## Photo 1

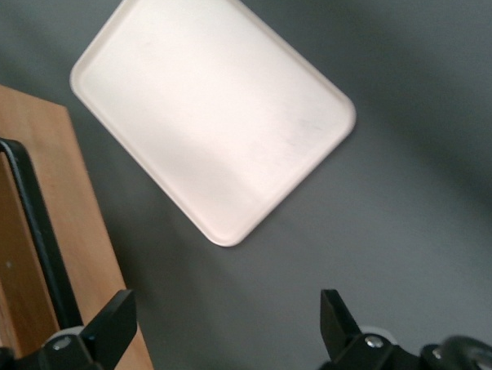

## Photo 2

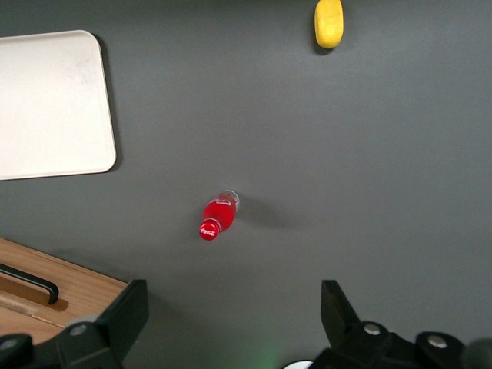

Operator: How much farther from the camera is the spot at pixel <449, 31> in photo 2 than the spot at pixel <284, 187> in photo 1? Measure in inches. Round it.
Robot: 3
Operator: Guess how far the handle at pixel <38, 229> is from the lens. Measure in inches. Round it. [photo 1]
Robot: 9
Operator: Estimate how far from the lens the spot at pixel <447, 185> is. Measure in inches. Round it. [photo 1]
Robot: 16
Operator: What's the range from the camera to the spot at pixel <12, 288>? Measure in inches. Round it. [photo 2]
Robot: 20
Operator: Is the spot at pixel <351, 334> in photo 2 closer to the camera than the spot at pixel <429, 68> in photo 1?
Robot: yes
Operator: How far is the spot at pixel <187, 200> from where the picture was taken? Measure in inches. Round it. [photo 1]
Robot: 19
